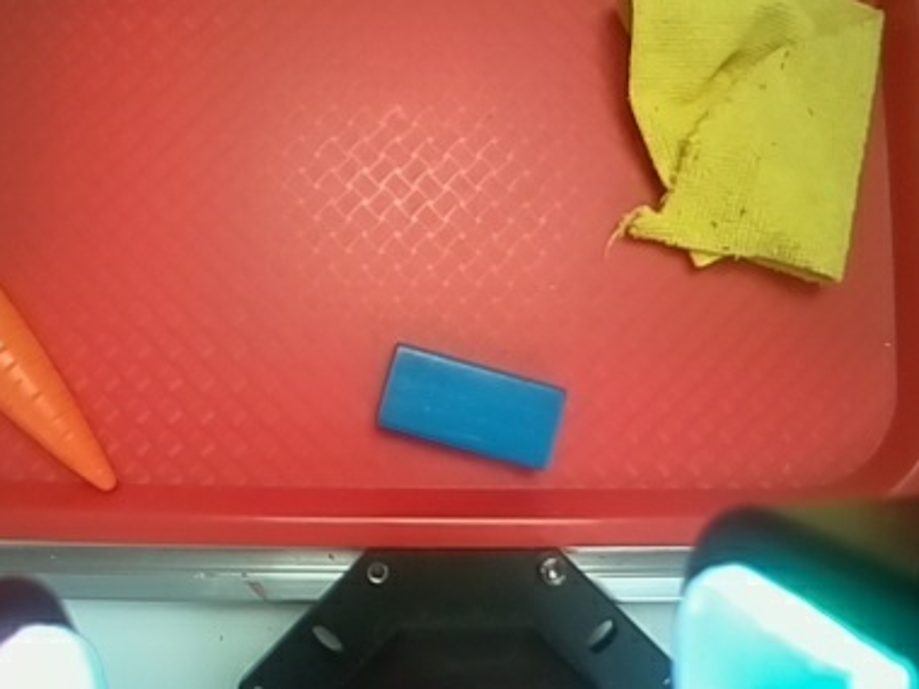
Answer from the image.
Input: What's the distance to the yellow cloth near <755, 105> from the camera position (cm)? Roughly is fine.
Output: ~27 centimetres
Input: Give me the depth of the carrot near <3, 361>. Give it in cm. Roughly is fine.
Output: ~26 centimetres
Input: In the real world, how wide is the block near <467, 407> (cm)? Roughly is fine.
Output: ~3 centimetres
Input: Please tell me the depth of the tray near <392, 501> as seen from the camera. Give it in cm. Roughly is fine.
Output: ~27 centimetres
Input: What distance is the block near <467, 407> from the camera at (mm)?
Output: ~270 millimetres
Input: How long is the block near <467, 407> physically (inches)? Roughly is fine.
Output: ~2 inches
